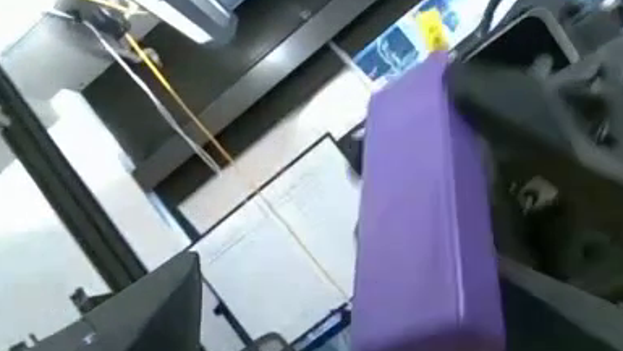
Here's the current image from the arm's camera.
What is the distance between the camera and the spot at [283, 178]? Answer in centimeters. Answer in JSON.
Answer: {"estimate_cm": 347.5}
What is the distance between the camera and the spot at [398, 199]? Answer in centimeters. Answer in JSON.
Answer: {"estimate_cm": 11.0}
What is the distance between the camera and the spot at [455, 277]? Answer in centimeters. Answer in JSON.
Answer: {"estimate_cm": 8.9}
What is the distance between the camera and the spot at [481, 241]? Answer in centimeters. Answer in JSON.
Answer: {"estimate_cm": 9.8}
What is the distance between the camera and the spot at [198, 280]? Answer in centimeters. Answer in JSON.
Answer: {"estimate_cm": 9.2}
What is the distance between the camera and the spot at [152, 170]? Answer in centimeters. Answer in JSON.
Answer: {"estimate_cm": 385.0}
